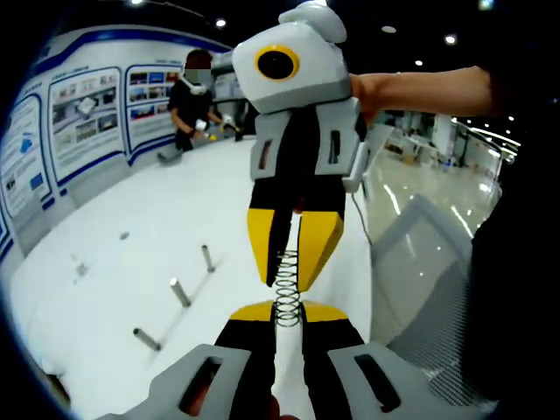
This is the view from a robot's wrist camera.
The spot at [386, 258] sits 0.34m from the camera.
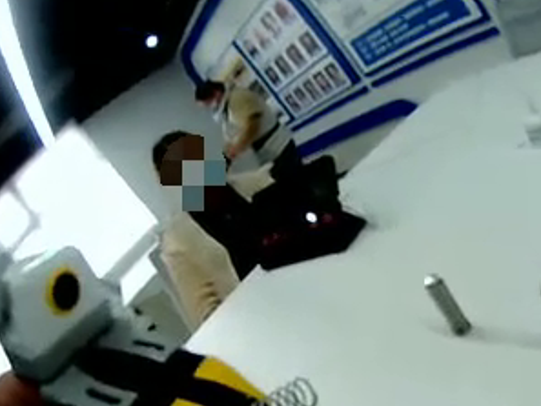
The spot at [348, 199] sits 0.73m from the camera.
